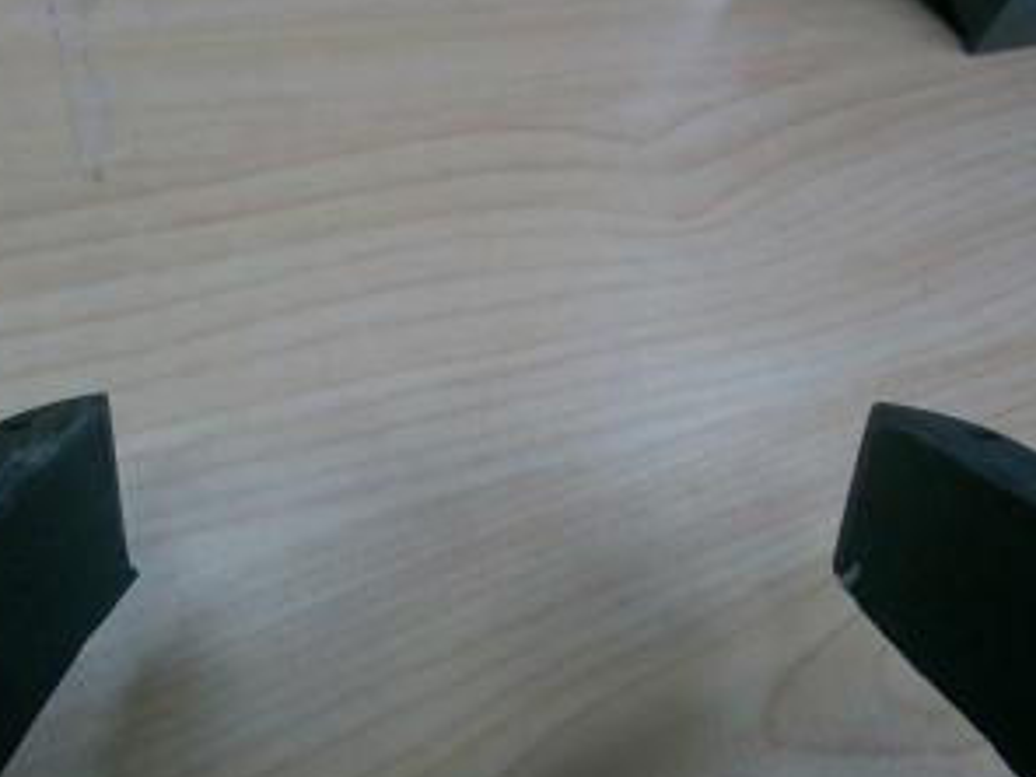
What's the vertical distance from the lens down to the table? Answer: 11.0 centimeters
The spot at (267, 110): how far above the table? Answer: 0.0 centimeters
